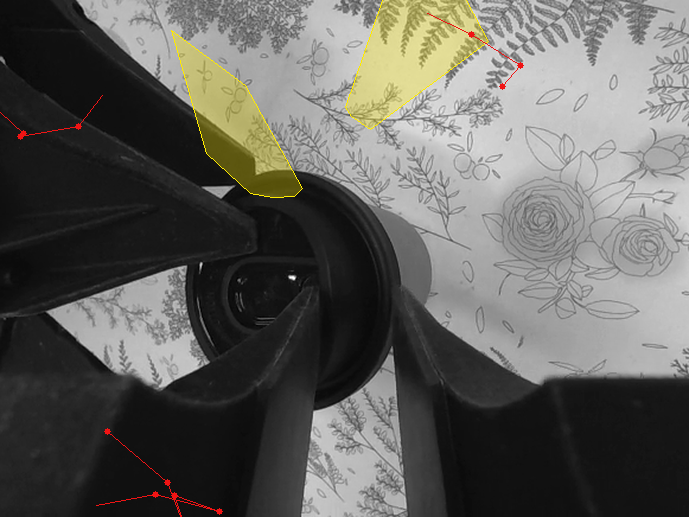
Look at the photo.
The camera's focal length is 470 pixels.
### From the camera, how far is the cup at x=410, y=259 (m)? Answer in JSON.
{"answer_m": 0.236}

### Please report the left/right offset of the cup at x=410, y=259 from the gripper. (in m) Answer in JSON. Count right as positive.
{"right_m": 0.026}

